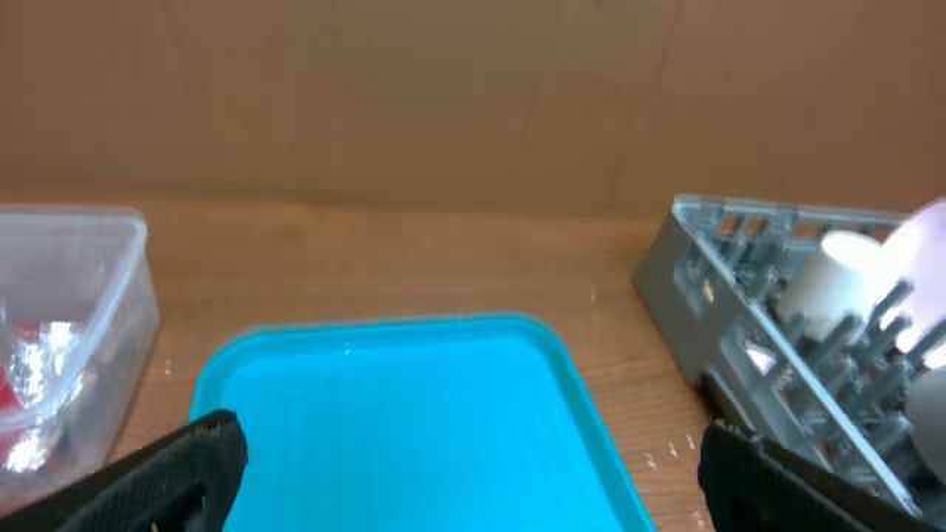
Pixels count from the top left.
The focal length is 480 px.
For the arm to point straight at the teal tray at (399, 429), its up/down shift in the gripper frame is 20.1 centimeters down.
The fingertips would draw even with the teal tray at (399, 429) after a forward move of 20.4 centimeters.
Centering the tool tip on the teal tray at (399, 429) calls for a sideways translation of 5.7 centimeters to the left.
